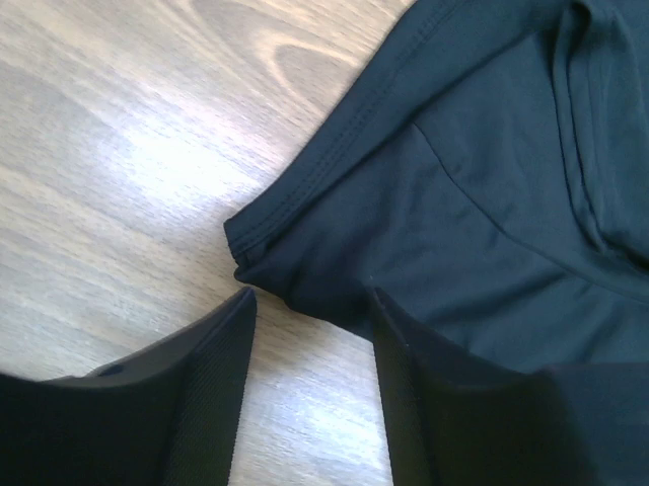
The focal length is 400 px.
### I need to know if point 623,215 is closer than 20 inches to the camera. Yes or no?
yes

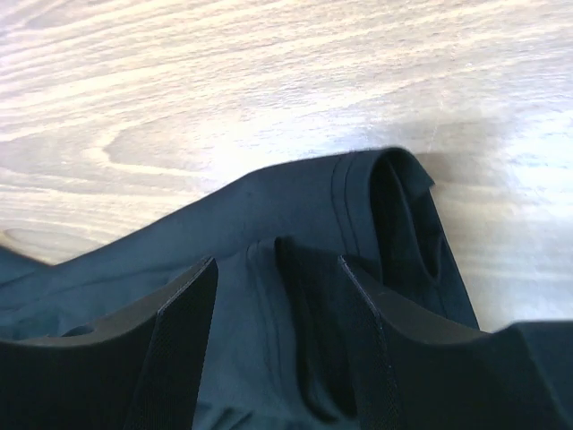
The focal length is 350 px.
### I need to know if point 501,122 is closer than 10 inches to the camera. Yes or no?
yes

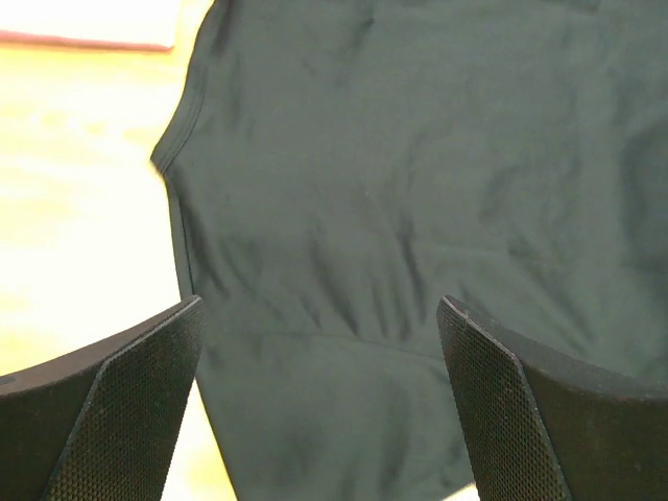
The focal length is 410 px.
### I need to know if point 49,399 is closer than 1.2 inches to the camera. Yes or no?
no

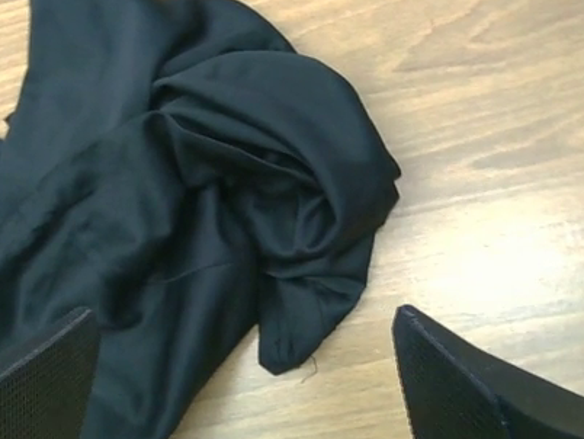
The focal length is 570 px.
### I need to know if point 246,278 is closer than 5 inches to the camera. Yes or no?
no

